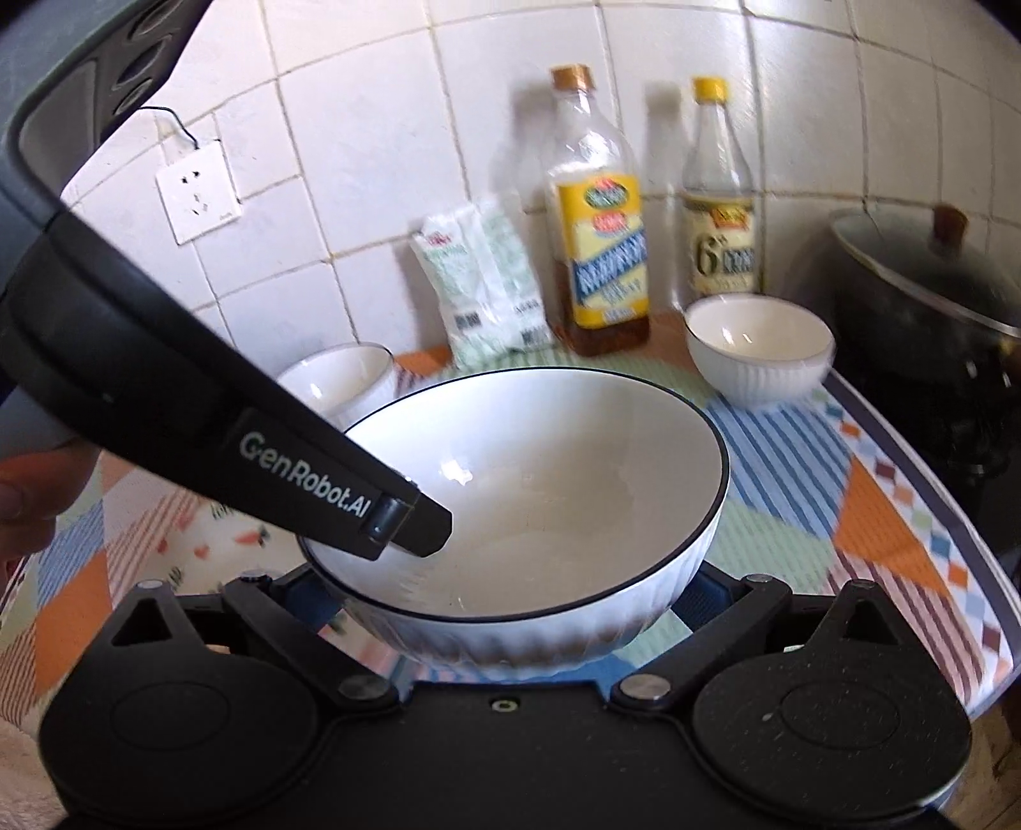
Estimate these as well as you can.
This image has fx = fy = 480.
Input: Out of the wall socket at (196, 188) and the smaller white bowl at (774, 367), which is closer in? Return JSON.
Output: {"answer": "smaller white bowl"}
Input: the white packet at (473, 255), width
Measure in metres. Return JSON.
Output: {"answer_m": 0.091}
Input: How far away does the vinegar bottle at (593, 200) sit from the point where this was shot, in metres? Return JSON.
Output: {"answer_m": 0.349}
